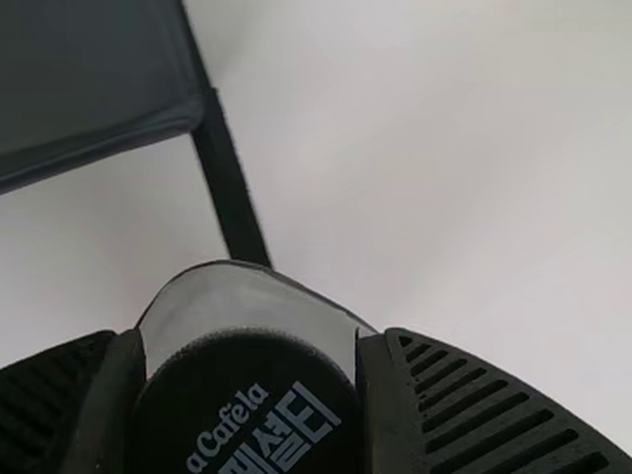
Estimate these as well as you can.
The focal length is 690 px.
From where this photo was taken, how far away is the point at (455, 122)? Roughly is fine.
35 centimeters.
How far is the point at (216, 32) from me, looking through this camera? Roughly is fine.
35 centimeters.
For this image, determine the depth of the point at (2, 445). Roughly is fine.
8 centimeters.
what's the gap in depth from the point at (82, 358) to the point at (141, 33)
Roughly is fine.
15 centimeters.
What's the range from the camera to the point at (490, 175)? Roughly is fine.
35 centimeters.
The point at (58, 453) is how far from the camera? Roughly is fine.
8 centimeters.
